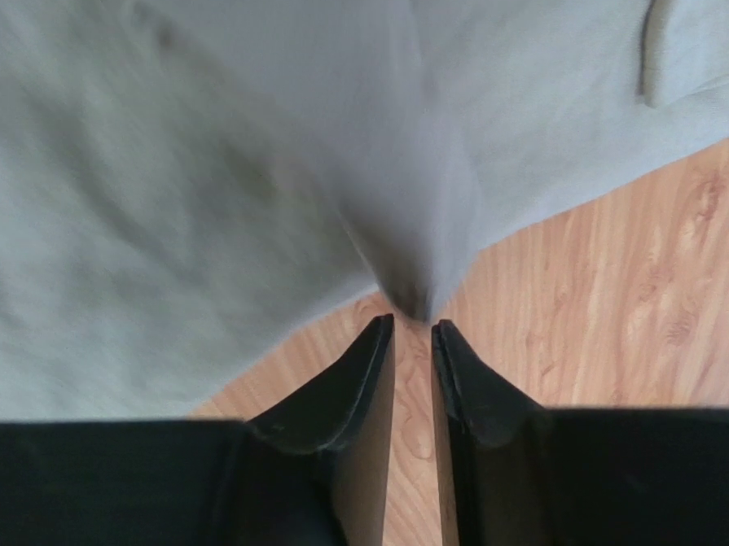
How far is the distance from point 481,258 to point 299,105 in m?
0.107

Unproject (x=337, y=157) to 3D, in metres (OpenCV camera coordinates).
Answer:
(-0.007, -0.031, 0.139)

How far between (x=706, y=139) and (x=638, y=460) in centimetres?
22.5

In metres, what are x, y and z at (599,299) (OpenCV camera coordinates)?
(0.125, 0.014, 0.269)

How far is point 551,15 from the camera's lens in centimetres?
15.1

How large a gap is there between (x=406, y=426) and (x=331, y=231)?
131 millimetres

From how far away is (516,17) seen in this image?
0.148m

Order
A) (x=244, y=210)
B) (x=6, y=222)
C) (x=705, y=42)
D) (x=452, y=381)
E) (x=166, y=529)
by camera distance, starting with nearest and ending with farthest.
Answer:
(x=166, y=529) → (x=452, y=381) → (x=6, y=222) → (x=244, y=210) → (x=705, y=42)

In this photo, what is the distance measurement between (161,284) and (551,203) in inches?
5.50

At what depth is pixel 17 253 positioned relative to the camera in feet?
0.410

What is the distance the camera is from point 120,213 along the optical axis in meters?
0.129

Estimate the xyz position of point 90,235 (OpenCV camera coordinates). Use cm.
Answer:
(-6.4, -0.9, 12.9)

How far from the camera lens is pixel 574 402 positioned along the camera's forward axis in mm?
327

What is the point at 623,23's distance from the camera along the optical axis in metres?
0.160

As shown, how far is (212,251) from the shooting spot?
0.145 metres

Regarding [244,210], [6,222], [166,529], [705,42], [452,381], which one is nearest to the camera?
[166,529]

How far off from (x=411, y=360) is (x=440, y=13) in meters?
0.138

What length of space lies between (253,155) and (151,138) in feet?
0.077

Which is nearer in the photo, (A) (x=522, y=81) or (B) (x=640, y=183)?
(A) (x=522, y=81)

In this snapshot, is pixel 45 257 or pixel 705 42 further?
pixel 705 42

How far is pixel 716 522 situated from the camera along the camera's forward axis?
28 mm

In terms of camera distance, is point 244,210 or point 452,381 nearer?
point 452,381

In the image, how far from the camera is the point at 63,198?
0.399 feet
